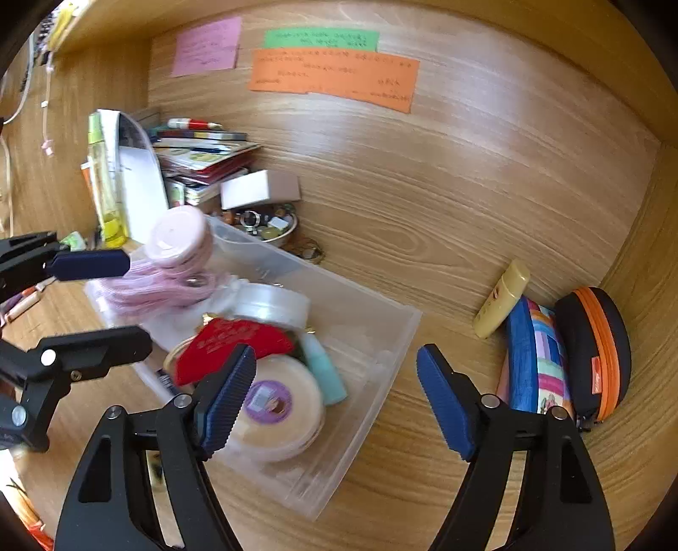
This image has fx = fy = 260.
[request] How do the yellow bottle at (x=502, y=299) and the purple label at (x=275, y=407) compare, which is closer to the camera? Reply in plain English.
[reply] The purple label is closer to the camera.
[request] What distance is the spot at pixel (x=207, y=195) from the camera at? Reply in plain English.
[reply] The camera is 10.8 inches from the spot at pixel (x=207, y=195).
[request] How distant is the blue striped pouch at (x=534, y=356) from the mint tube at (x=326, y=373)? Reply in plain English.
[reply] Somewhere around 7.9 inches.
[request] Check which of the mint tube at (x=326, y=373) and the trinket dish at (x=267, y=226) is farther from the camera. Reply in plain English.
[reply] Probably the trinket dish.
[request] Check if the pink-lidded jar at (x=178, y=235) is closer to camera than the spot at pixel (x=555, y=259). Reply YES or NO.
[reply] YES
[request] Work out how far the blue striped pouch at (x=534, y=356) is from the camera's viewpoint. Reply in plain English.
[reply] Looks like 7.6 inches.
[request] Is the spot at pixel (x=195, y=291) farther from the camera than the spot at pixel (x=286, y=272), or is it the other way around? Reply in plain English.
[reply] My answer is the spot at pixel (x=286, y=272).
[request] Need depth of the spot at pixel (x=209, y=271) from the camera. Reply in plain English.
[reply] The spot at pixel (x=209, y=271) sits about 8.7 inches away.
